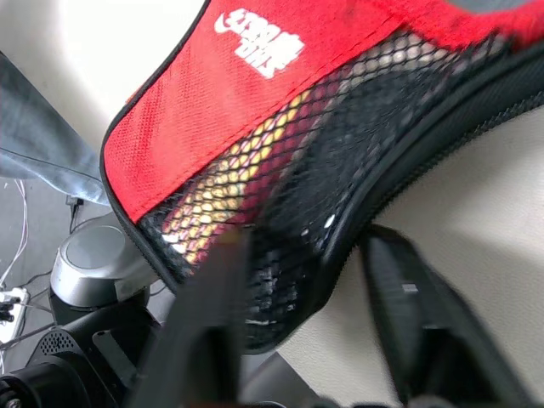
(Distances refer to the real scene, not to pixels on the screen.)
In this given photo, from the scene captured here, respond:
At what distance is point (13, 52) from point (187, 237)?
9.80 inches

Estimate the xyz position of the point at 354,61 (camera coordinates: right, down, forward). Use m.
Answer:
(0.026, -0.042, 0.099)

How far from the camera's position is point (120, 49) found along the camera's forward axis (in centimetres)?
18.8

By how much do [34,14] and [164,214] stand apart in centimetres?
22.4

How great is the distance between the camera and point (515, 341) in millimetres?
94

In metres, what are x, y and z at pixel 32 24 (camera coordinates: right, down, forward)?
(-0.168, -0.129, 0.237)

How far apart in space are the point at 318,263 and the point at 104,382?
20.6 centimetres

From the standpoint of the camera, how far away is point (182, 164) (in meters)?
0.118

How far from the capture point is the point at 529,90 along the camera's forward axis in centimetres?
7.5

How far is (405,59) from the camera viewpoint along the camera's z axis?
0.094 m

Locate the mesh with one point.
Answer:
(212, 195)

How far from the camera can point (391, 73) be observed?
9.4cm

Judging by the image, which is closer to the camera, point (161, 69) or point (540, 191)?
point (540, 191)

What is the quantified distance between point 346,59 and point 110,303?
0.265 metres

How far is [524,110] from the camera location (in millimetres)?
79

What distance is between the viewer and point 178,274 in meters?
0.110

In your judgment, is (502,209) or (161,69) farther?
(161,69)

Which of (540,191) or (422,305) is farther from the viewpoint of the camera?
(540,191)
